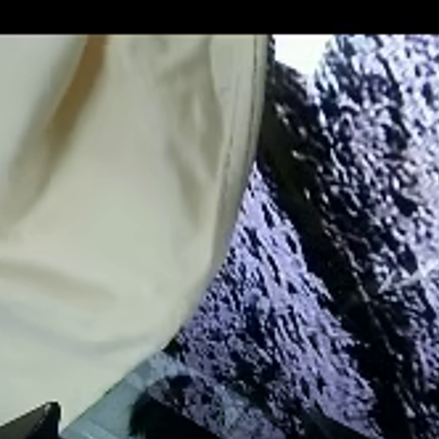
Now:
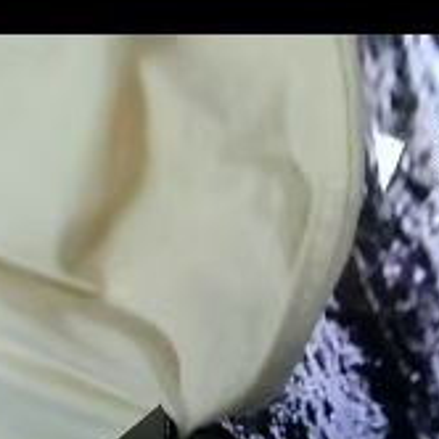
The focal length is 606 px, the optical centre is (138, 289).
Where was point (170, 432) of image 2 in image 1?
on the gripper
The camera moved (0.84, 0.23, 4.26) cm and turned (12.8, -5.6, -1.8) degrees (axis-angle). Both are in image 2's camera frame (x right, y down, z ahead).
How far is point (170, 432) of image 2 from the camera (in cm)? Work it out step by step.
In image 1: it moves with the camera, so can't triangulate
Depth by eye ≈ 14.3 cm
